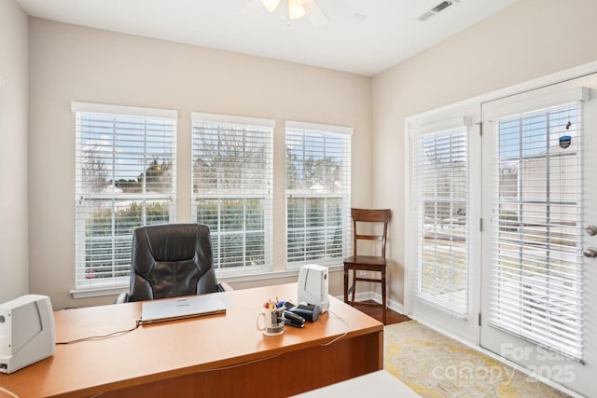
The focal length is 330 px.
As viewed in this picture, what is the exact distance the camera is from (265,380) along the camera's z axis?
146 centimetres

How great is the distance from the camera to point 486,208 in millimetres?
2768

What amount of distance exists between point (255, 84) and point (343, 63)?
1.04 metres

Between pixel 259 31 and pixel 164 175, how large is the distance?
5.21 feet

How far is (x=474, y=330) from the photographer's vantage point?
2.87 metres

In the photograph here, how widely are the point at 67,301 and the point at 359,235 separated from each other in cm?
292

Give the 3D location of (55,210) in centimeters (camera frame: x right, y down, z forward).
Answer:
(-204, 9, 278)

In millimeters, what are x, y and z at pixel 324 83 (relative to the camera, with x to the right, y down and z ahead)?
(297, -1340, 3844)

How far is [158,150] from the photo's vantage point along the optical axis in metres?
3.11

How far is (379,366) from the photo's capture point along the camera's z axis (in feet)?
5.33

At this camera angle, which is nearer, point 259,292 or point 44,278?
point 259,292

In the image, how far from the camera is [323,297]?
70.3 inches

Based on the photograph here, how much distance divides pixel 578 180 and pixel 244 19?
8.89 feet

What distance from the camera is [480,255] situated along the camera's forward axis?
281 centimetres

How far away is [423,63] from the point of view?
3.36 meters

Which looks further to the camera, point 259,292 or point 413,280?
point 413,280

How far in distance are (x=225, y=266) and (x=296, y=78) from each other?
2.17 metres

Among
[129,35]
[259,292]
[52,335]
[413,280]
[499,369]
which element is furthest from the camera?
[413,280]

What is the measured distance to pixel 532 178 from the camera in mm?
2391

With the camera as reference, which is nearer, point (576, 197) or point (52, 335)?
point (52, 335)

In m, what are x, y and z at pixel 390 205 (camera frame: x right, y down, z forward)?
(1.07, 0.08, 3.85)

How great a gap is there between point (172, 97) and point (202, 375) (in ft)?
8.48

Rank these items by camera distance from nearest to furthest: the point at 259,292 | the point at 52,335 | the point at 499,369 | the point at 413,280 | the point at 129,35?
the point at 52,335, the point at 259,292, the point at 499,369, the point at 129,35, the point at 413,280
